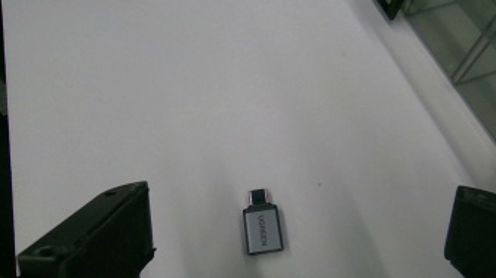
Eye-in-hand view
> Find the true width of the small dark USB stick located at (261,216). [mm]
Just about 14 mm.
